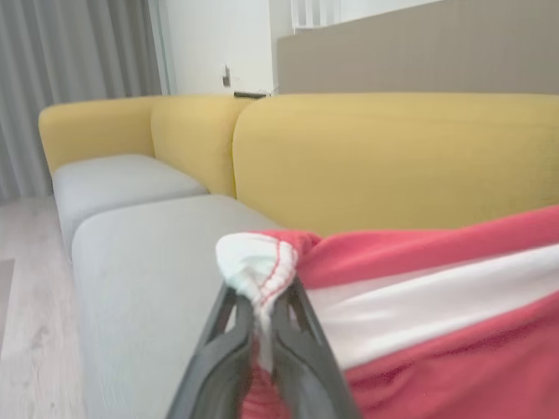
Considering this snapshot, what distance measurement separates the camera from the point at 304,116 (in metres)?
1.133

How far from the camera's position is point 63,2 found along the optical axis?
288.2 centimetres

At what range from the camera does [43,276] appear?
1655 millimetres

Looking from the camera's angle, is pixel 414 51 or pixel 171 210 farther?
pixel 171 210

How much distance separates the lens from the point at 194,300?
0.718 m

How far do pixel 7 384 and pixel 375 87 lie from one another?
135.2cm

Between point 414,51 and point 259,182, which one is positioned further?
point 259,182

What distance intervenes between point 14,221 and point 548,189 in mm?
2701

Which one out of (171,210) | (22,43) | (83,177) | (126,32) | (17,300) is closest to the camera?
(171,210)

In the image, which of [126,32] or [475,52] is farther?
[126,32]

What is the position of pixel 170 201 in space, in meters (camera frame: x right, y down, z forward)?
(-0.370, -0.026, 1.383)

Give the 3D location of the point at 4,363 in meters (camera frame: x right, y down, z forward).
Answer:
(-0.804, 0.448, 1.108)

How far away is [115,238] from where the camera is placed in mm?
1057

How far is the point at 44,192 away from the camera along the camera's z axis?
3.041 meters

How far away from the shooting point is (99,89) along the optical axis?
311.4cm

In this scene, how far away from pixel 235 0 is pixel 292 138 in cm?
110.4

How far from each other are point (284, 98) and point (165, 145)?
3.716 feet

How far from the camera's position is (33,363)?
111.1 cm

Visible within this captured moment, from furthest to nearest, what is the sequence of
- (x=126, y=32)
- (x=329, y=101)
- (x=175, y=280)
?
(x=126, y=32), (x=329, y=101), (x=175, y=280)

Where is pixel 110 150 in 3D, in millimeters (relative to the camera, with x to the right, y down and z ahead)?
(-1013, -353, 2443)

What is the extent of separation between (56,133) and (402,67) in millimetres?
1990

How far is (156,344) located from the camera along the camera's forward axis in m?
0.607

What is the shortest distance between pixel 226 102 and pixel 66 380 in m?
1.116
